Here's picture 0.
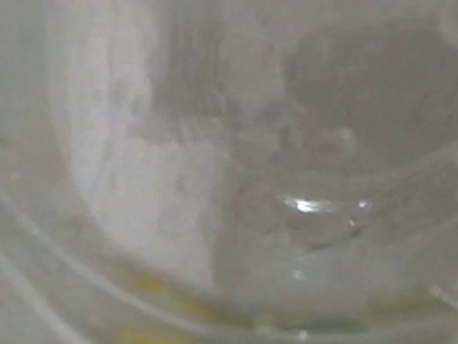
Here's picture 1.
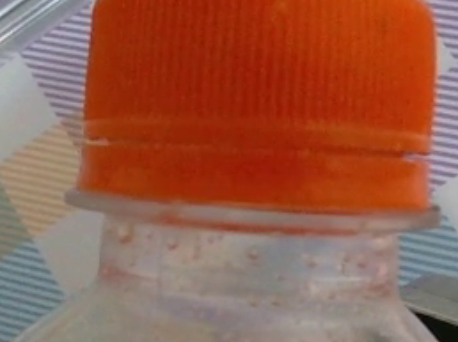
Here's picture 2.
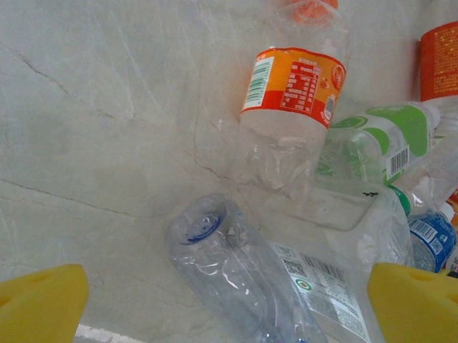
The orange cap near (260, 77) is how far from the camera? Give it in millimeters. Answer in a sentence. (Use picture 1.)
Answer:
The orange cap near (260, 77) sits about 67 mm away.
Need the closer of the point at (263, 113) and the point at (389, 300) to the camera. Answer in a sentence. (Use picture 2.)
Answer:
The closer one is the point at (389, 300).
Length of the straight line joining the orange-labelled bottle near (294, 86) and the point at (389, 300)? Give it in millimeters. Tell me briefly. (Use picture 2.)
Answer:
Close to 116 mm.
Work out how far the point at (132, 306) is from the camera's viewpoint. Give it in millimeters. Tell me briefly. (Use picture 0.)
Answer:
96 mm or so.
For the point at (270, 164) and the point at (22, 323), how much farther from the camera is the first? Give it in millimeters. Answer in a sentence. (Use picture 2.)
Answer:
That's about 84 mm.
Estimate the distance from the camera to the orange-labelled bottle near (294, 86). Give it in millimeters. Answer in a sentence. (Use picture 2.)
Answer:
That's 158 mm.
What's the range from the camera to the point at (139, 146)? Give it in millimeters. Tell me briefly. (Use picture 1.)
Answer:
Roughly 71 mm.
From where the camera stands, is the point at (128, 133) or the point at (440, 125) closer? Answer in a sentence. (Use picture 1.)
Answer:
The point at (128, 133) is closer to the camera.
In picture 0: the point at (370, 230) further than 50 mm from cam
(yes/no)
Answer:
Yes
